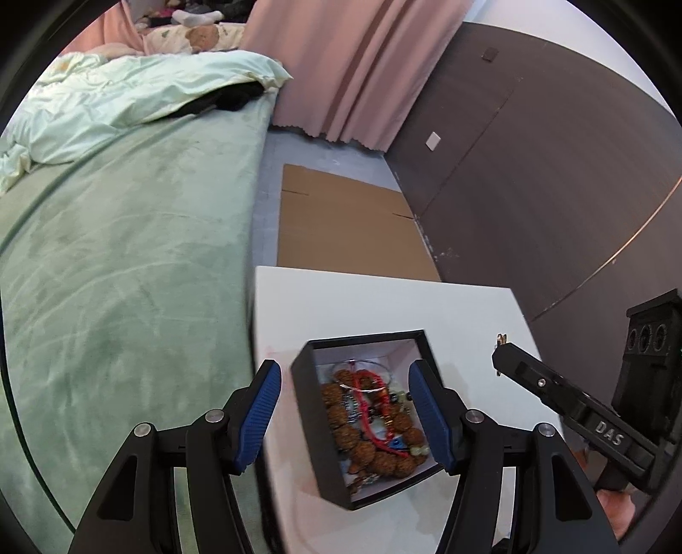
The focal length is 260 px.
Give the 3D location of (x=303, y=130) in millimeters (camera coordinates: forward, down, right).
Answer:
(1291, -963, -229)

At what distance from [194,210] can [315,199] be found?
33.93 inches

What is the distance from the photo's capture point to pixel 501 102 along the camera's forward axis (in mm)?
698

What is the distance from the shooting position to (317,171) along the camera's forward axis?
1.20m

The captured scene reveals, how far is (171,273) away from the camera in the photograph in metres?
0.21

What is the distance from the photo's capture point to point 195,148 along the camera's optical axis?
323 mm

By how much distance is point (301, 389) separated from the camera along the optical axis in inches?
6.99

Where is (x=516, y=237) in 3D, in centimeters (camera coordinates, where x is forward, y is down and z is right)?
(72.0, -19.5, 57.7)

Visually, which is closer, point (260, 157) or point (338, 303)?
point (338, 303)

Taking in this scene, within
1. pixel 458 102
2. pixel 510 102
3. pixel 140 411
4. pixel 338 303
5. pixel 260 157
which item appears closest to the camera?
pixel 140 411

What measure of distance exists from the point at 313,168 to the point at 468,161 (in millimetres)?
736

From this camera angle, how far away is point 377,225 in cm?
110.7

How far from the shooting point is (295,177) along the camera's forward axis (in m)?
1.10

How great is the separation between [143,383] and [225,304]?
0.10 metres

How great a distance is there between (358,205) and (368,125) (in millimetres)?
635

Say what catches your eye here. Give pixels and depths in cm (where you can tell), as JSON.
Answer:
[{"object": "black jewelry box", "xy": [307, 409], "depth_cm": 17.0}, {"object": "white table", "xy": [375, 298], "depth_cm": 28.5}, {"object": "dark wall", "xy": [532, 170], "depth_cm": 63.4}, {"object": "silver bangle", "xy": [362, 375]}, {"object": "green cover", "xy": [119, 255], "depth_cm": 19.0}]

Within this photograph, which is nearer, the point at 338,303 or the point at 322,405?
the point at 322,405

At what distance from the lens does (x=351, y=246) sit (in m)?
0.97
